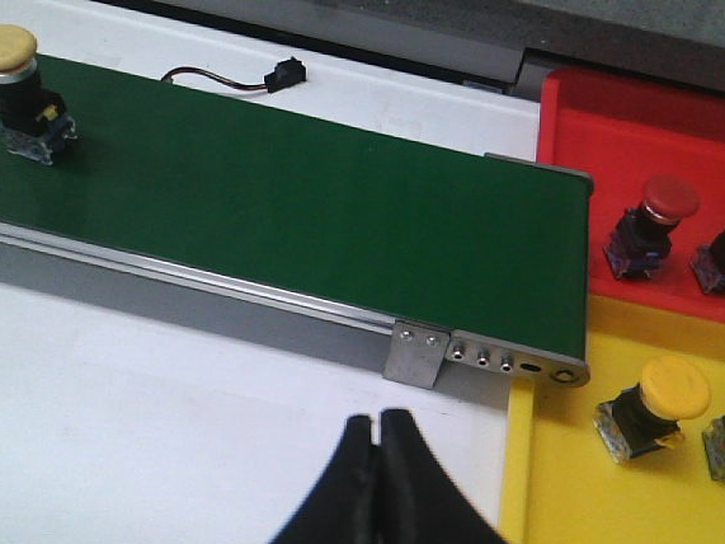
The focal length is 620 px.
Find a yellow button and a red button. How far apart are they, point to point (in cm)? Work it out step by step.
Yellow button: at (676, 393), depth ~ 33.4 cm
Red button: at (671, 196), depth ~ 42.0 cm
Offset in the image plane ~ 12.3 cm
Depth offset = 42.0 - 33.4 = 8.6 cm
Straight-line distance = sqrt(offset in the image plane**2 + depth offset**2) = sqrt(12.3**2 + 8.6**2) = 15.0 cm
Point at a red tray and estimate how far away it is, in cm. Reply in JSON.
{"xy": [625, 130], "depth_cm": 57.6}
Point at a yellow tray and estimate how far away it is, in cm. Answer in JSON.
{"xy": [636, 534], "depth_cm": 36.3}
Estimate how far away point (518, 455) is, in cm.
35.7
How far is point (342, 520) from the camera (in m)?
0.08
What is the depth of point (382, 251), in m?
0.38
